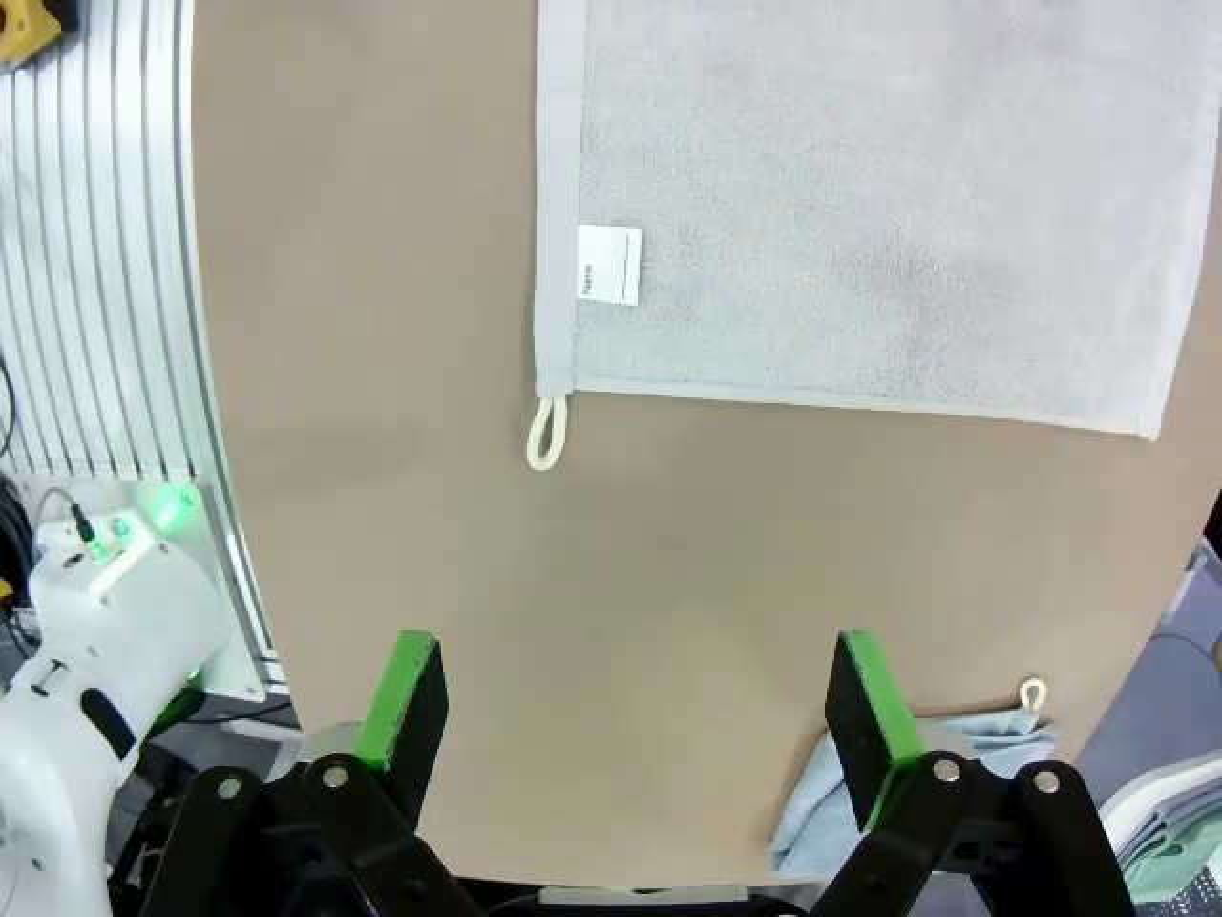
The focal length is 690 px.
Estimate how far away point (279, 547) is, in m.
0.35
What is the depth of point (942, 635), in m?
0.38
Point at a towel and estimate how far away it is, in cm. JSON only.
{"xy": [940, 209], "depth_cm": 26.2}
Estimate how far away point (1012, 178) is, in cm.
25.2
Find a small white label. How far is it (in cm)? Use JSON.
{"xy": [608, 249], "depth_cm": 27.6}
